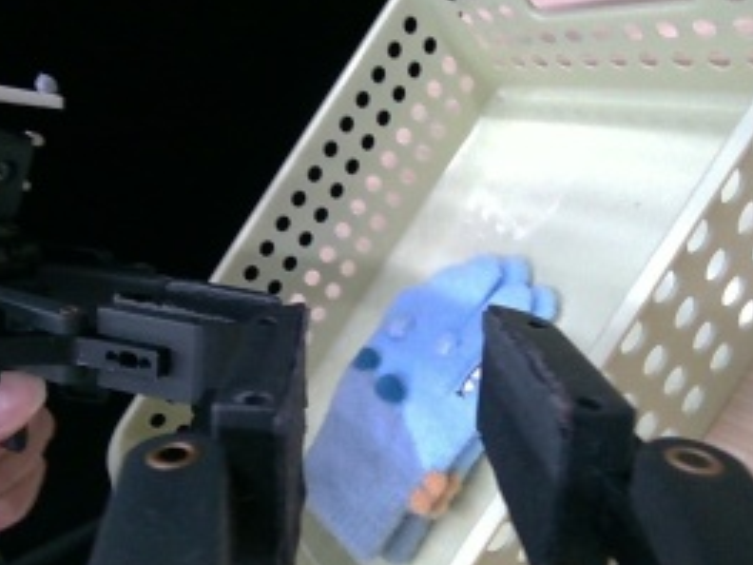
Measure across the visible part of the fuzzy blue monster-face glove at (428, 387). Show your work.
Real size ≈ 13.9 cm
Endpoints: (336, 534), (510, 259)
Size in pixels = √((510 - 336)² + (534 - 259)²) = 325 px
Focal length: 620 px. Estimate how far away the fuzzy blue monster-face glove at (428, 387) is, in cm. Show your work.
Distance = focal length · real size / size in pixels = 620 · 13.9 / 325 = 26.5 cm
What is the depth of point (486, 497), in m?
0.241
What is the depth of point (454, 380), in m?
0.249
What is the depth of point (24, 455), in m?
0.224
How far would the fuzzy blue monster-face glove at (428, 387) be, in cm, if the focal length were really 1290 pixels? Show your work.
Distance = focal length · real size / size in pixels = 1290 · 13.9 / 325 = 55.2 cm
